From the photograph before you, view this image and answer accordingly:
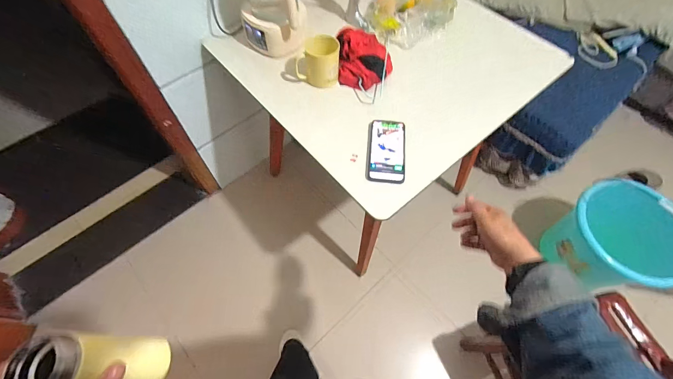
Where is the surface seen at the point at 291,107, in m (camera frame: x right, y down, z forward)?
(-0.117, -0.212, 0.825)

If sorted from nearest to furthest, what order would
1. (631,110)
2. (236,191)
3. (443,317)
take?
(443,317)
(236,191)
(631,110)

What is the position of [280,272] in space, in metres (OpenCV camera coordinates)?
(-0.240, 0.354, 1.360)

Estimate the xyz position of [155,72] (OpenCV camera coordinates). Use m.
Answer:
(-0.526, -0.338, 0.920)

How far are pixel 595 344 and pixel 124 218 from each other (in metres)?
1.595

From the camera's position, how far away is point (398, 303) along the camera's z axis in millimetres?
1276

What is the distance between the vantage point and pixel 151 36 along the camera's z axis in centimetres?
86.0

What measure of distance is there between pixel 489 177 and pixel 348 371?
106.8 cm

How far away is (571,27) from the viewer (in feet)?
4.679

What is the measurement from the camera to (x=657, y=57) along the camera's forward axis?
150.4 cm

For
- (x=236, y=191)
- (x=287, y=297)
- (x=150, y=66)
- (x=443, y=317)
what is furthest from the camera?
(x=236, y=191)

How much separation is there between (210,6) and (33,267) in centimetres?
124.2

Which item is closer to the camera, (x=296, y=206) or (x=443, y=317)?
(x=443, y=317)

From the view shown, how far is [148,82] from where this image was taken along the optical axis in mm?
934

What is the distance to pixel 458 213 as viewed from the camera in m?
0.547

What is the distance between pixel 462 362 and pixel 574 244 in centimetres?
58.9

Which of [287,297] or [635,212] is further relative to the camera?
[287,297]

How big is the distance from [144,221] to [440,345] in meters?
1.346

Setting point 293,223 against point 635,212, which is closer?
point 635,212

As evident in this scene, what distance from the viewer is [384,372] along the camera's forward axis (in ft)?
4.100

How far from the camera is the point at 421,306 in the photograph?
124.6 centimetres

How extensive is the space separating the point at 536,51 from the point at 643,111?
1.447 m

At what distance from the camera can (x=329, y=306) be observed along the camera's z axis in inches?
51.45
